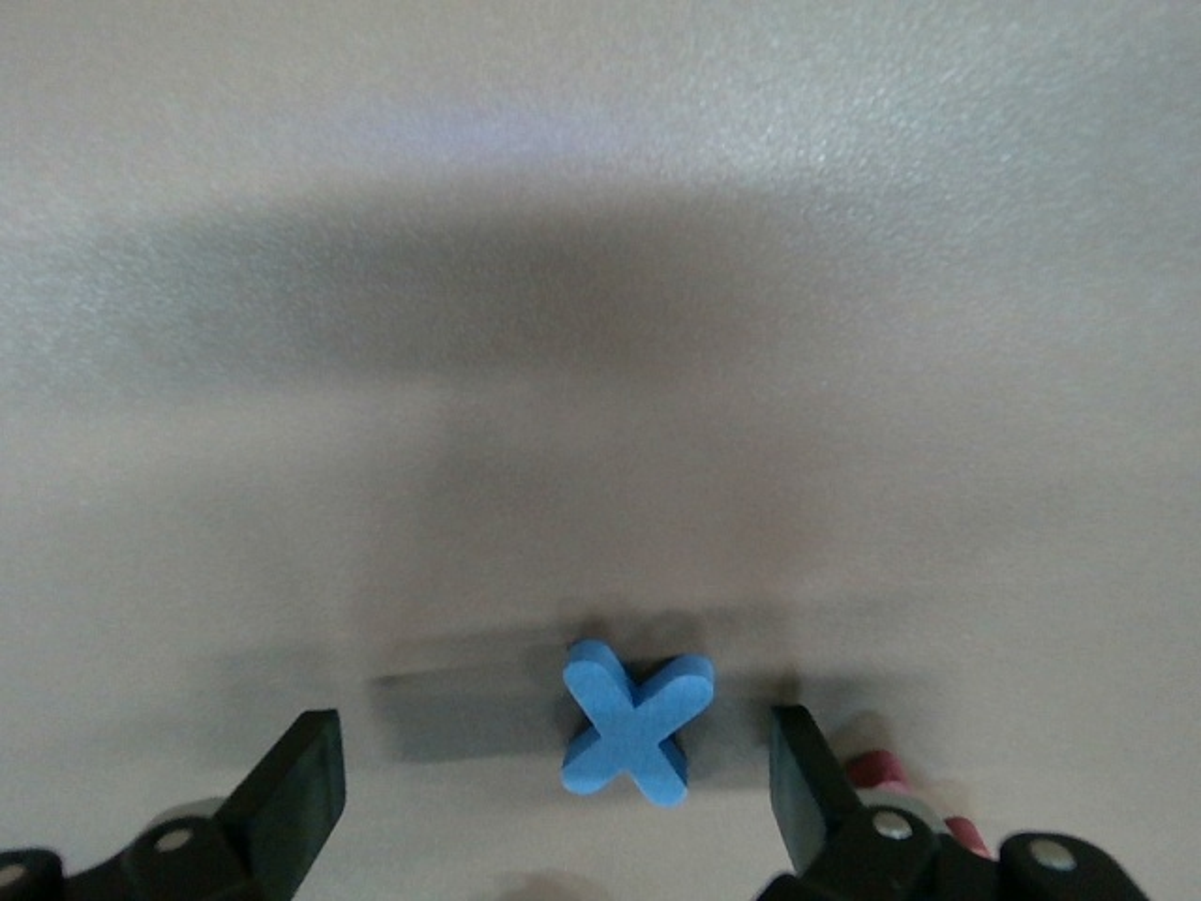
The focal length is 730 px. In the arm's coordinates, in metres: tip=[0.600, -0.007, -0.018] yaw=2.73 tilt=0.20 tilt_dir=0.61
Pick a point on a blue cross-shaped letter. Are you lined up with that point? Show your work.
Blue cross-shaped letter: pixel (635, 717)
Going straight down, the gripper lands at: (557, 717)
Error right in the picture ≈ 0.018 m
Error up in the picture ≈ 0.016 m
Picture right, in the arm's axes = (cos(yaw), sin(yaw)) = (cos(2.73), sin(2.73)) = (-0.916, 0.400)
Picture up, in the arm's axes = (-sin(yaw), cos(yaw)) = (-0.400, -0.916)
Move = error right × picture right + error up × picture up = 0.018 × (-0.916, 0.400) + 0.016 × (-0.400, -0.916) = (-0.023, -0.007) m
Goal = tip + move = (0.600, -0.007) + (-0.023, -0.007) = (0.577, -0.014) m
Length of the move = √((-0.023)² + (-0.007)²) = 0.024 m
Lined up (within 0.02 m)? 0.024 ≥ 0.02, so no
